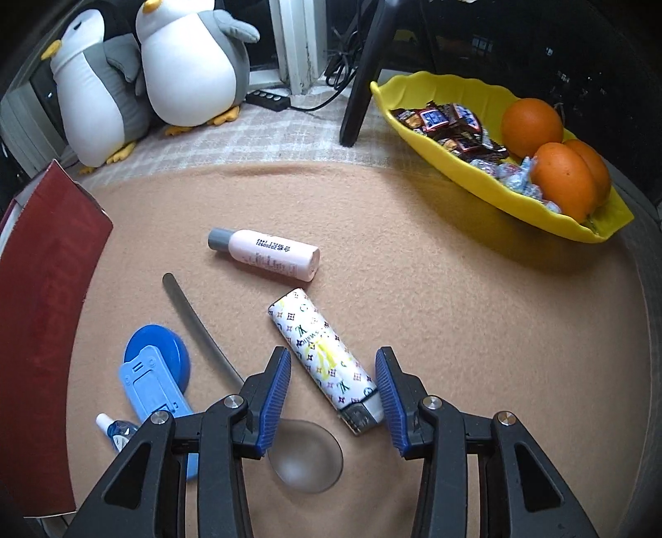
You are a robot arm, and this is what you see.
[request] In mm, what is the displacement from the camera's optical center to the small bottle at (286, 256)? Use the axes x right, y down, z forward.
[reply] [-25, -16, 135]
[request] Tell me the x, y and z of the patterned lighter as seen from the camera, in mm, with x right, y down, z forward.
[reply] [-8, 28, 125]
